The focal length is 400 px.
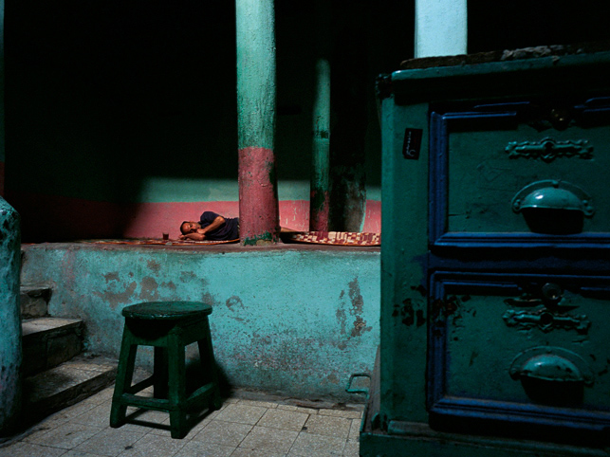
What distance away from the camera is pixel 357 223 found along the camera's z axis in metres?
6.02

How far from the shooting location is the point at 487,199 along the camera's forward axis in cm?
98

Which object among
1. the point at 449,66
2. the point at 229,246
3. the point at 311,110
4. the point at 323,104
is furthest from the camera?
the point at 311,110

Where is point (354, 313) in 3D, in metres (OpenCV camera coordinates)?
(0.31, 0.53, 2.51)

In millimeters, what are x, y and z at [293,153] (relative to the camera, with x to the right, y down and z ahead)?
(-180, -1176, 6244)

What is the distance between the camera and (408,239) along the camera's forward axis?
1.02 meters

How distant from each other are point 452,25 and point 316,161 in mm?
2925

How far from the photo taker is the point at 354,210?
19.7 ft

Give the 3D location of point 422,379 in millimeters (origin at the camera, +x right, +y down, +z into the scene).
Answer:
(300, 387, 1028)

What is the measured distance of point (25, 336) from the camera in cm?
249

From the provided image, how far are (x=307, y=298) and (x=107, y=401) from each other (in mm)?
1448

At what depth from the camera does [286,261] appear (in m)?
2.60

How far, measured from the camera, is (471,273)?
3.24 feet

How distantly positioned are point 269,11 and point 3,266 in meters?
2.57

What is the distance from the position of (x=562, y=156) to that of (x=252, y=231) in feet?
7.60

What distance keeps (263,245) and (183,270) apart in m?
0.60

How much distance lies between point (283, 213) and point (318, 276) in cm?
367

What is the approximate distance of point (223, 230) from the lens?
17.5 ft

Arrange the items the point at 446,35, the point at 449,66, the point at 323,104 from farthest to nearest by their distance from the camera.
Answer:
the point at 323,104 → the point at 446,35 → the point at 449,66

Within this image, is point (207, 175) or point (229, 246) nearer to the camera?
point (229, 246)

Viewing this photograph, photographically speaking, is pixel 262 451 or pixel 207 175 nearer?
pixel 262 451

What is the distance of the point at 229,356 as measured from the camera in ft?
8.90

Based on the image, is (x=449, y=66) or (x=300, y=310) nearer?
(x=449, y=66)
